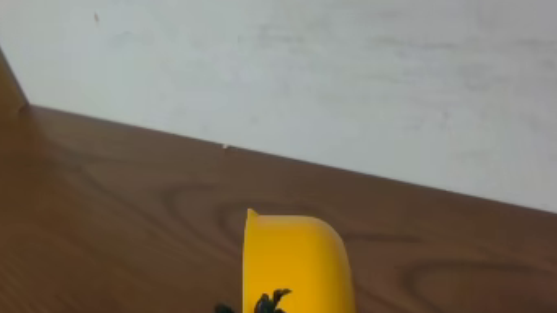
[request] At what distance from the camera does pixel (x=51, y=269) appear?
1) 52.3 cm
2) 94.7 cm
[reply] 1) 52.3 cm
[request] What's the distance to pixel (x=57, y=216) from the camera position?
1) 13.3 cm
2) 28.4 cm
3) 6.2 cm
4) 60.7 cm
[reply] 4) 60.7 cm
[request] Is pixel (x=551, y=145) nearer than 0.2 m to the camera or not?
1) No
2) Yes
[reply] 1) No
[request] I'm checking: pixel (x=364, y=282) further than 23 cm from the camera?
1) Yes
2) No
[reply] 1) Yes
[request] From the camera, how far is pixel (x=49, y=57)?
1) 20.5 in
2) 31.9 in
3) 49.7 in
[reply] 2) 31.9 in
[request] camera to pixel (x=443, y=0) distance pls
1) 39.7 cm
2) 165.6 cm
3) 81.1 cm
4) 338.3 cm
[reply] 1) 39.7 cm
